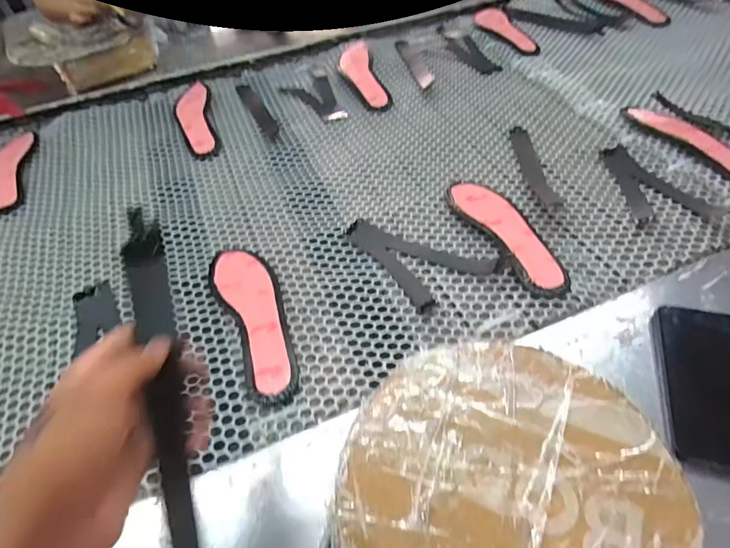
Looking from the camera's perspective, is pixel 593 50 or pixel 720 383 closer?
pixel 720 383

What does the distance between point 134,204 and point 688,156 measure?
84.4 cm

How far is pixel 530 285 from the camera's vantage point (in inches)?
20.17

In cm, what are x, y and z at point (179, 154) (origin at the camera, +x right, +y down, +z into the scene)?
(-32.7, -21.0, 78.2)

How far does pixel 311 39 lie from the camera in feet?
3.431

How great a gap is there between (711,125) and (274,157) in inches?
27.61

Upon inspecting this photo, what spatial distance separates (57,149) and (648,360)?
0.971 meters

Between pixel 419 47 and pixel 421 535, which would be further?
pixel 419 47

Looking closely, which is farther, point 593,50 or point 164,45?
point 164,45

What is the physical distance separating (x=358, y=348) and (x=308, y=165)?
36.6cm

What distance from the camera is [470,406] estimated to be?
336mm

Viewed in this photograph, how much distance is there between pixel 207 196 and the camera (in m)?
0.706

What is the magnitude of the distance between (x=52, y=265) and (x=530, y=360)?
0.643 meters

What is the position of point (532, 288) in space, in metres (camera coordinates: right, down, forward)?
(0.193, 0.016, 0.511)

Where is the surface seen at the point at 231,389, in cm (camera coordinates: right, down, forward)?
(-14.4, 12.4, 47.6)

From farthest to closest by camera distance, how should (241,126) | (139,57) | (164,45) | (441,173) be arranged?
(164,45) → (139,57) → (241,126) → (441,173)

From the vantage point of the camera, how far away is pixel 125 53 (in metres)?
0.916

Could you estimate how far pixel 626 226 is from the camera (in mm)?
576

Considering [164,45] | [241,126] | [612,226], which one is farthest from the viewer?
[164,45]

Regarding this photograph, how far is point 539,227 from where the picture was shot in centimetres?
60.2

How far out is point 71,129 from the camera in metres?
0.853

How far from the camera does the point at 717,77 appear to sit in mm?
779

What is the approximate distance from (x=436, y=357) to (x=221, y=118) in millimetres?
683
